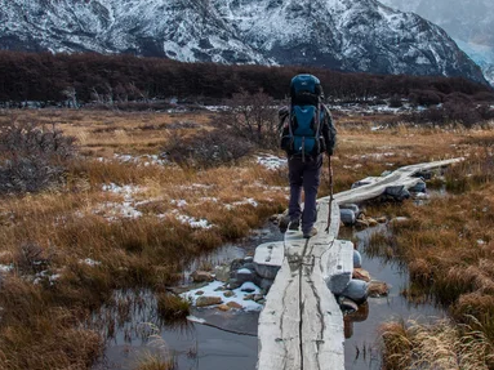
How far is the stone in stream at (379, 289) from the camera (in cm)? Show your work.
Endpoints: (368, 289), (390, 289)
Actual span ~ 30.0 cm
Span in the image = 390 - 368 = 22 px
Focal length ~ 440 px
Distance from the camera = focal length * actual span / span in the image = 440 * 30.0 / 22 = 600.0 cm
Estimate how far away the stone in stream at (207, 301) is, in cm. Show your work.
Endpoints: (195, 301), (222, 301)
Actual span ~ 34.9 cm
Span in the image = 222 - 195 = 27 px
Distance from the camera = focal length * actual span / span in the image = 440 * 34.9 / 27 = 568.7 cm
